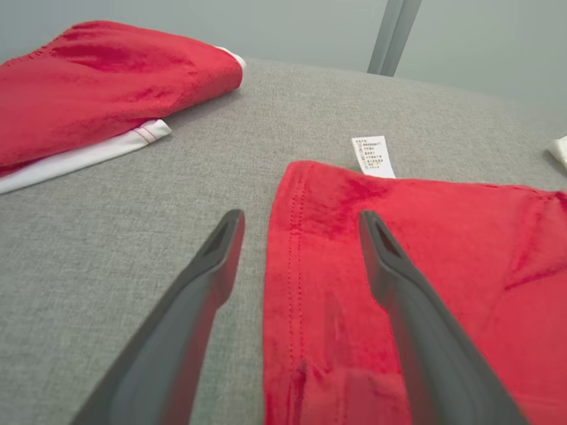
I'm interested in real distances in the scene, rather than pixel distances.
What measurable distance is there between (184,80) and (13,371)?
17.7cm

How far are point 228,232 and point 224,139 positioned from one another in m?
0.12

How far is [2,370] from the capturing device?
10.8 centimetres

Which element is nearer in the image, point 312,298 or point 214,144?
point 312,298

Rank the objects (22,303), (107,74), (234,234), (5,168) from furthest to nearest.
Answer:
(107,74), (5,168), (22,303), (234,234)

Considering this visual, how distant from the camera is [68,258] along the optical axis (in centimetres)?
13.7

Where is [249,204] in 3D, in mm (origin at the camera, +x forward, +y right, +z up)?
(168, -19, 5)

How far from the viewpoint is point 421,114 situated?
265mm

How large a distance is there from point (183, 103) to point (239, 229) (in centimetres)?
14.0

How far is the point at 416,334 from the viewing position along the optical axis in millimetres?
65

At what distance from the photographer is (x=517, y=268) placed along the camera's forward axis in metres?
0.15

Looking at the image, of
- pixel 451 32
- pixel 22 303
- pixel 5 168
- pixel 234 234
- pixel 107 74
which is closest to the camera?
pixel 234 234

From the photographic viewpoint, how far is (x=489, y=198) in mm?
176

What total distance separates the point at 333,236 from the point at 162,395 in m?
0.11

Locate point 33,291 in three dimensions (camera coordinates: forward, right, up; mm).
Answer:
(126, -109, -35)

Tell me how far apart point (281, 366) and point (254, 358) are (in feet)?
0.04

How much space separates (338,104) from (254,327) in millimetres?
207

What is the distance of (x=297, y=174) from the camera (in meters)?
0.17

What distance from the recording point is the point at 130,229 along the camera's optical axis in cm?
14.9

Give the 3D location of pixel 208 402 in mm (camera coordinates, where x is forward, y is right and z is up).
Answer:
(109, -28, -71)

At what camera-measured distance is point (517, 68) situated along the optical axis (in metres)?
0.62

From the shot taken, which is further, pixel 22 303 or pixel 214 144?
pixel 214 144

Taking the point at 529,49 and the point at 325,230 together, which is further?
the point at 529,49
